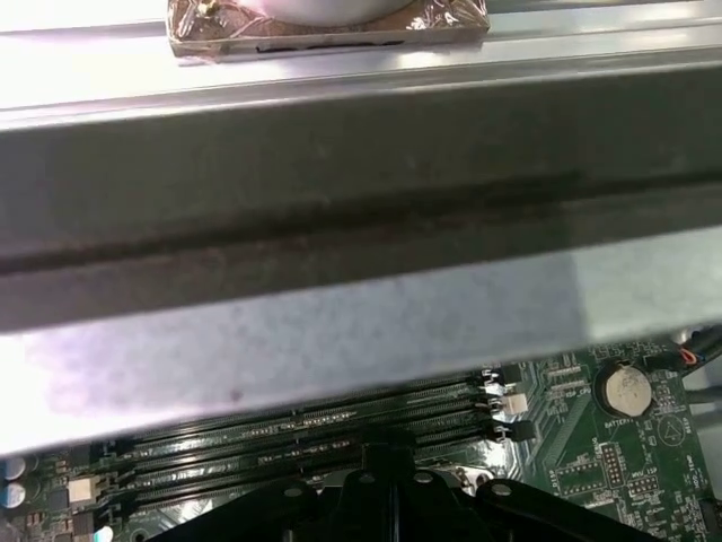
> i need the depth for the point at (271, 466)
Roughly 16.5 centimetres from the viewpoint.
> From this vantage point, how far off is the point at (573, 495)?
It's roughly 17.7 centimetres from the lens.
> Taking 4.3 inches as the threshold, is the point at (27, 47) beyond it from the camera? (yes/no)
Yes
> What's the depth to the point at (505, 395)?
Its depth is about 16.5 centimetres.
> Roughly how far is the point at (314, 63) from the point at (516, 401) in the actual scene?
roughly 16.8 centimetres
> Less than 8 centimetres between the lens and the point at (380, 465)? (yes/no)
No
